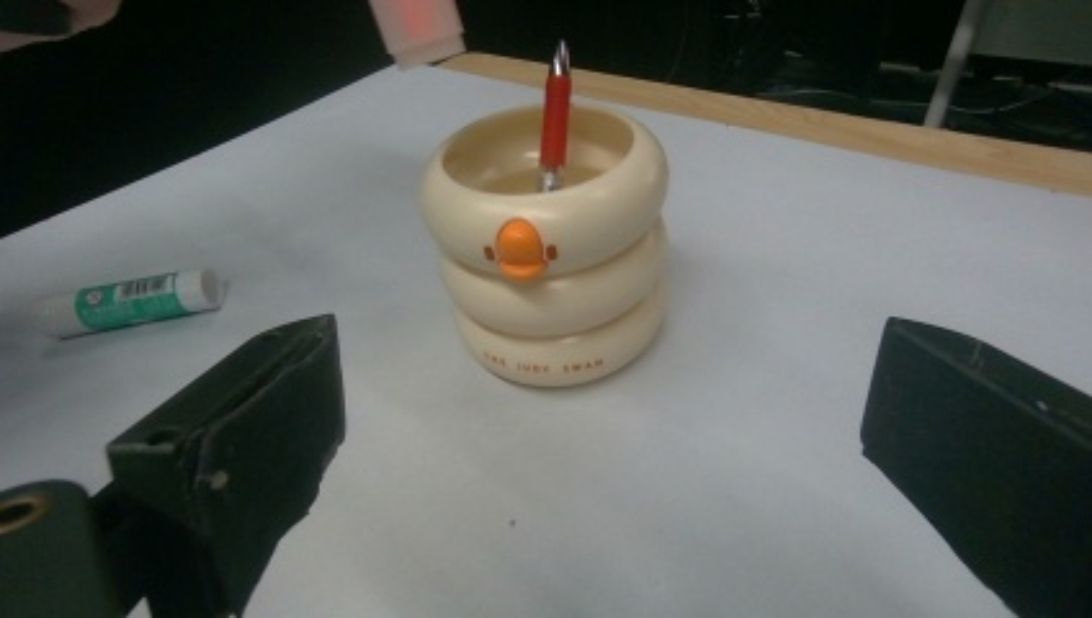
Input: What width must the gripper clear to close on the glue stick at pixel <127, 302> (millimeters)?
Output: Close to 27 millimeters.
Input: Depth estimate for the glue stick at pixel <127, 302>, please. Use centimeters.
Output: 32 centimeters or so.
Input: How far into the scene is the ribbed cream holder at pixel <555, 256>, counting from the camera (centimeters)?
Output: Close to 20 centimeters.
